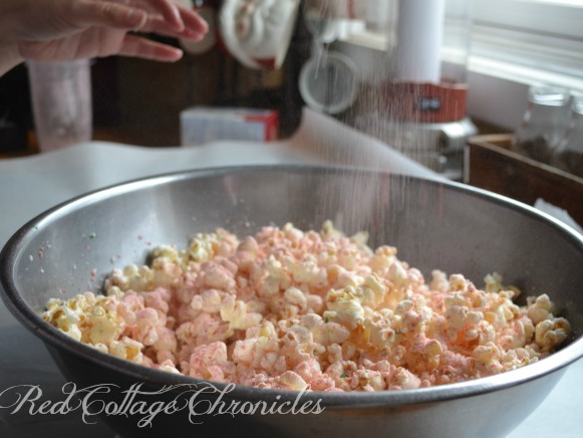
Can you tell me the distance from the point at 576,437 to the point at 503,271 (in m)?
0.21

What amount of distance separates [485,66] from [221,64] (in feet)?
2.08

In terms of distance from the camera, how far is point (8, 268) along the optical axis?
1.96ft

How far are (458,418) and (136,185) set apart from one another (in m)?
0.50

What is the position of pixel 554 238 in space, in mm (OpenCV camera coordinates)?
(254, 19, 724)

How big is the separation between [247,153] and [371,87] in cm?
41

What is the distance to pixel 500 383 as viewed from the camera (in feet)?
1.47

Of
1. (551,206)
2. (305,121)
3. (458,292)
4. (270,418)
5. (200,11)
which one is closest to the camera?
(270,418)

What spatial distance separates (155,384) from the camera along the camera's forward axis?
45cm

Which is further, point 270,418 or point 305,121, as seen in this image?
point 305,121

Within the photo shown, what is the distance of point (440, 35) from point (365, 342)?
772 mm

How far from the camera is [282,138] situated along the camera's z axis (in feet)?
5.21

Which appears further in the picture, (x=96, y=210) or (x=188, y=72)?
(x=188, y=72)

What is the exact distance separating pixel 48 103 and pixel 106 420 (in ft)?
3.61

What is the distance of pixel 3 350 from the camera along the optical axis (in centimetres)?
77

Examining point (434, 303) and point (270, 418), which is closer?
point (270, 418)

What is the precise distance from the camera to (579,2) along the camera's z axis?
133cm

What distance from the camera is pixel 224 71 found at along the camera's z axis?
179 centimetres

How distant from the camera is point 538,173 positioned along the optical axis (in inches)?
40.5

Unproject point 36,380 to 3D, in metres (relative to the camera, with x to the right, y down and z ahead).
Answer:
(-0.24, 0.15, 0.73)

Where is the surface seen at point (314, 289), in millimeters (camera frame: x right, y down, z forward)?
(23, 70, 747)

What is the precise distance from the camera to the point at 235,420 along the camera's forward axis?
0.46m

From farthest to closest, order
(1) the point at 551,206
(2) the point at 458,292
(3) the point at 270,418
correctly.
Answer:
(1) the point at 551,206
(2) the point at 458,292
(3) the point at 270,418
